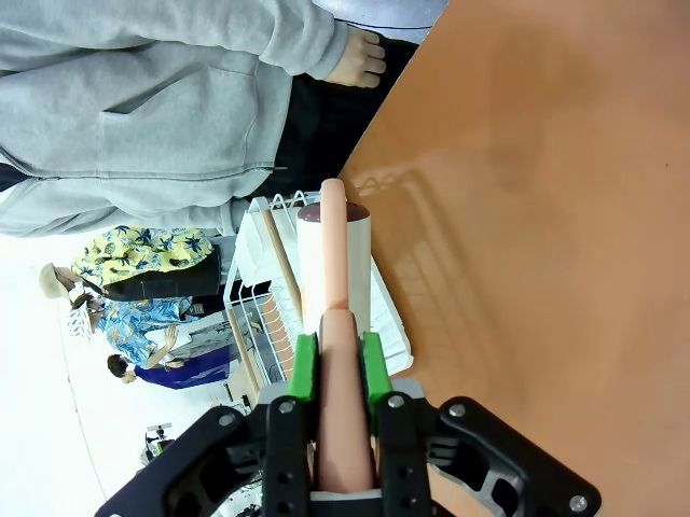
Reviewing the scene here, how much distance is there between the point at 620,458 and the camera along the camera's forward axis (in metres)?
0.28

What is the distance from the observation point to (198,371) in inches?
166.21

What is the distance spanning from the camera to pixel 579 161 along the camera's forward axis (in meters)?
0.29

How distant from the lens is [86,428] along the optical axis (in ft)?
15.68

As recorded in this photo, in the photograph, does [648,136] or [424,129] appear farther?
[424,129]

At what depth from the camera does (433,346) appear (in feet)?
1.65

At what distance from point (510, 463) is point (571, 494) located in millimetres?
22

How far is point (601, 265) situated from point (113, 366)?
14.966 ft

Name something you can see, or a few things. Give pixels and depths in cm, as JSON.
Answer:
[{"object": "table", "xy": [538, 215], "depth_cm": 33.7}]

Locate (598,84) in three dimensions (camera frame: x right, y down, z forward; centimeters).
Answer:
(21.1, -15.1, 25.1)

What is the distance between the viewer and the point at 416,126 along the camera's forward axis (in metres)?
0.45

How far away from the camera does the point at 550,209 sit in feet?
1.06

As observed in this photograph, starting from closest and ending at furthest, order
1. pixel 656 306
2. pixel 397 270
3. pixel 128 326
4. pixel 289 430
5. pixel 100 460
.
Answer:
pixel 289 430 → pixel 656 306 → pixel 397 270 → pixel 128 326 → pixel 100 460

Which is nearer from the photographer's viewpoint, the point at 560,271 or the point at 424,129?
the point at 560,271

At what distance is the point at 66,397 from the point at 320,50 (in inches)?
260.19

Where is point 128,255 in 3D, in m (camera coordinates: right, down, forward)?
(-1.044, -0.045, 1.680)

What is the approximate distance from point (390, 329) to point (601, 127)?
1.314 feet

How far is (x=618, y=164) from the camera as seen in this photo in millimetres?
257
